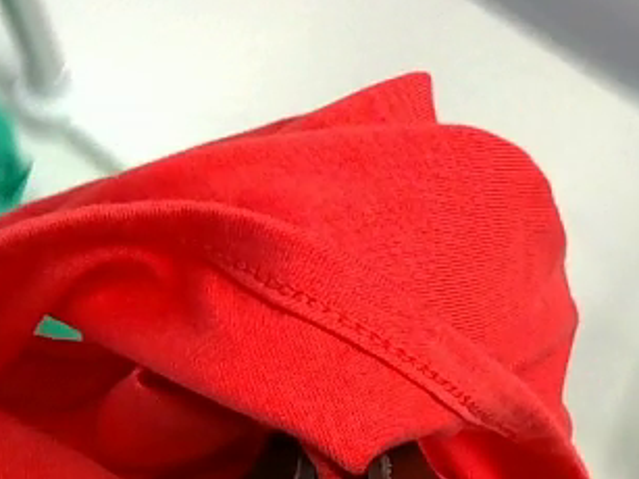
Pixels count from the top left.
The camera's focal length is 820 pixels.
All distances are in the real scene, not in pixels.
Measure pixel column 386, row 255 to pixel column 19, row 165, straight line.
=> 469 millimetres
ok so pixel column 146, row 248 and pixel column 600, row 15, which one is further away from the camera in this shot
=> pixel column 600, row 15
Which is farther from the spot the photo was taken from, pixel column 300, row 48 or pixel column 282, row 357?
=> pixel column 300, row 48
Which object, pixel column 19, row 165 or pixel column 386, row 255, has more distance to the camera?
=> pixel column 19, row 165
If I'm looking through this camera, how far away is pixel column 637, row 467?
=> 526 millimetres
